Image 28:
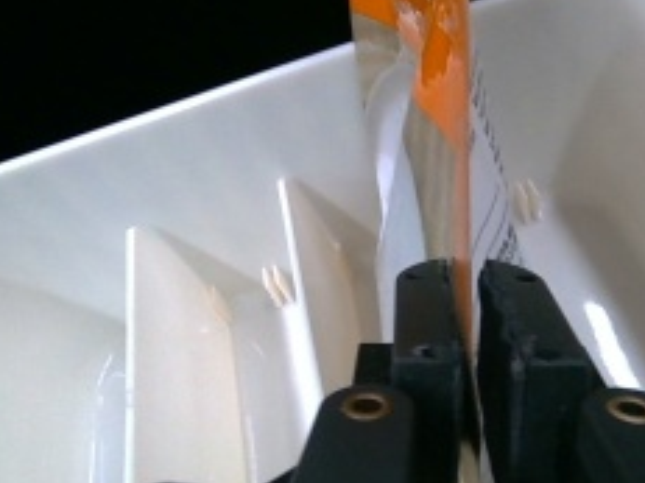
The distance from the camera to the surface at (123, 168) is 7.6 in.
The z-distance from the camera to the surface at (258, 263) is 9.3 in.
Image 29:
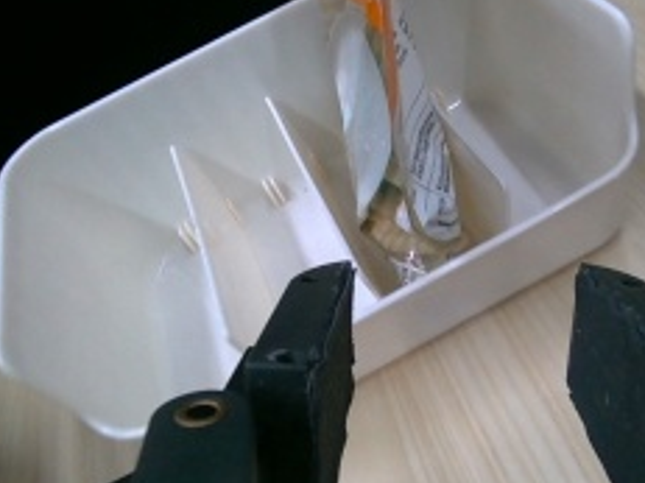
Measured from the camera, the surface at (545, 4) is 9.2 in away.
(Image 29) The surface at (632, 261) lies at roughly 9.4 in from the camera.
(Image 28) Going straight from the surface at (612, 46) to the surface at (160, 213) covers 5.9 in.
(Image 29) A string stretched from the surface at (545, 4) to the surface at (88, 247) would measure 9.2 in.
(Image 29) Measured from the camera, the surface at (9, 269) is 10.0 in away.
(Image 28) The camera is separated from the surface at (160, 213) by 8.2 in.
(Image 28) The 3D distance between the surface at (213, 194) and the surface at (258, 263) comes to 1.6 in.
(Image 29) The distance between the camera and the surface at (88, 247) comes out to 12.1 in.
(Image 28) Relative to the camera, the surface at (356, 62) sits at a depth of 7.1 in.
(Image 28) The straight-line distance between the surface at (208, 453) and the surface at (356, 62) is 5.0 in.
